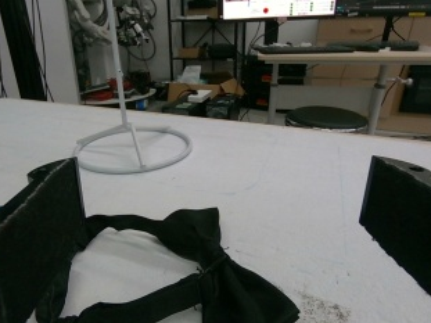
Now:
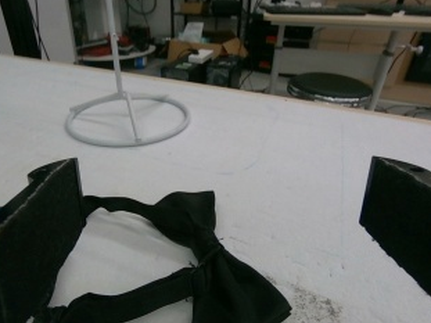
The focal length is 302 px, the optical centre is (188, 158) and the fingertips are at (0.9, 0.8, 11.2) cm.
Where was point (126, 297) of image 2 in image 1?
[136, 303]
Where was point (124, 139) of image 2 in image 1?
[129, 166]
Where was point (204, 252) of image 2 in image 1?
[211, 261]
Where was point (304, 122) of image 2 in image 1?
[301, 146]
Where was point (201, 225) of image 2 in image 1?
[207, 236]
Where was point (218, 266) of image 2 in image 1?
[225, 274]
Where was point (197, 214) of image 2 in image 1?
[202, 227]
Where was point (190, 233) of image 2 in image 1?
[196, 245]
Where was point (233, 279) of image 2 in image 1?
[240, 285]
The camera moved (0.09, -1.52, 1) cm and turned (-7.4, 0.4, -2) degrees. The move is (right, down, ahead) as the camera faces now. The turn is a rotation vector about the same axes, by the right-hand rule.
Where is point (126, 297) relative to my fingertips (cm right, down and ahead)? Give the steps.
Match in image 1: (136, 303)
Lens distortion: small
Without the rotation = (136, 303) rotated by (7.4, -0.4, 2) degrees = (132, 256)
Disparity in y = 256 - 297 = -41 px
Pixels from centre = 256 - 158 = 98 px
Depth = (focal length × move down - pixels from centre × move ahead) / disparity = (302 × (-1.52) - 98 × 1) / (-41) = (-459.04 - 98) / (-41) = -557.04 / (-41) = 13.6 cm
Right of the camera = (x - centre x) × depth / focal length = (126 - 188) × 13.6 / 302 = -2.8 cm
Down from the camera = (y - centre y) × depth / focal length = (297 - 158) × 13.6 / 302 = 6.3 cm
Offset = (right, down, depth) - fingertips = (-2.8, 6.3, 13.6) - (0.9, 0.8, 11.2) = (-3.7, 5.5, 2.4) cm
Between the fingers? no
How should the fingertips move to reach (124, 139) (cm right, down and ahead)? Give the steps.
Match in image 1: (129, 166)
Lens distortion: small
Without the rotation = (129, 166) rotated by (7.4, -0.4, 2) degrees = (127, 125)
Disparity in y = 125 - 139 = -14 px
Pixels from centre = 125 - 158 = -33 px
Depth = (focal length × move down - pixels from centre × move ahead) / disparity = (302 × (-1.52) - (-33) × 1) / (-14) = (-459.04 - (-33)) / (-14) = -426.04 / (-14) = 30.4 cm
Right of the camera = (x - centre x) × depth / focal length = (124 - 188) × 30.4 / 302 = -6.4 cm
Down from the camera = (y - centre y) × depth / focal length = (139 - 158) × 30.4 / 302 = -1.9 cm
Offset = (right, down, depth) - fingertips = (-6.4, -1.9, 30.4) - (0.9, 0.8, 11.2) = (-7.3, -2.7, 19.2) cm
Between the fingers? no
